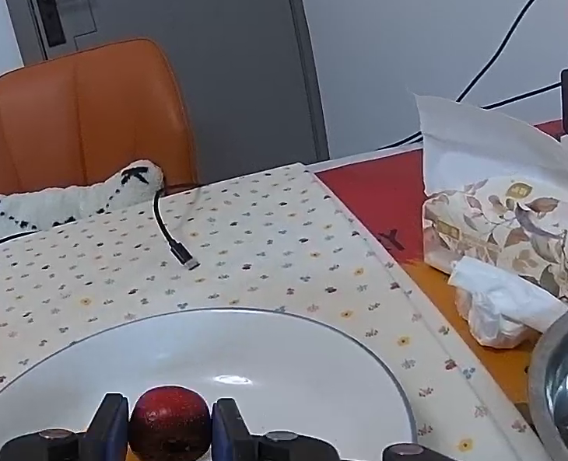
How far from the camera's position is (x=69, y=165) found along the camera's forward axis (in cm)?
97.4

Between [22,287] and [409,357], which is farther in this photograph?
[22,287]

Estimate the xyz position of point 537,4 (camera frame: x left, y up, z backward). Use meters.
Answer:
(-0.409, 0.352, -0.803)

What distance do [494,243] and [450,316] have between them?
0.051 m

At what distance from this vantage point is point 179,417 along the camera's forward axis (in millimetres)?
120

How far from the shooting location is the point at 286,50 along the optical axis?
1.799m

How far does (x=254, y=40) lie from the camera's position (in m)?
1.755

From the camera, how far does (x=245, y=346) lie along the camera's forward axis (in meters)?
0.294

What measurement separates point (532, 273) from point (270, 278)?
0.601ft

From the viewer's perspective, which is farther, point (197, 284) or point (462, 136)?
point (197, 284)

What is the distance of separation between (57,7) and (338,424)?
1632mm

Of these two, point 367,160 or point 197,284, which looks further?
point 367,160

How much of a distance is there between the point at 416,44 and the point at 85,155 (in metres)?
0.728

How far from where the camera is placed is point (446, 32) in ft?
3.545

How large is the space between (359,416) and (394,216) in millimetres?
269

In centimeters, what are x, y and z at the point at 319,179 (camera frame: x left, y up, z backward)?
(-3.6, 5.1, -58.2)

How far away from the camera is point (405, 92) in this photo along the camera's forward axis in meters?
1.310

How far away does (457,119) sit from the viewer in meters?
0.336

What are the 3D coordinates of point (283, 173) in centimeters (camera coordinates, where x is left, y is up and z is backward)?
(0.0, 6.0, -61.2)

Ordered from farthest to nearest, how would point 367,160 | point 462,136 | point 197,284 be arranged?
point 367,160, point 197,284, point 462,136

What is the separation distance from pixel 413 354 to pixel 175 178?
2.066 ft

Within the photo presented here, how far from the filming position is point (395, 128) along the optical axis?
142.2cm

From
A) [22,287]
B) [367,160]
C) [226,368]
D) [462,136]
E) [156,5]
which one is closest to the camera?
[226,368]
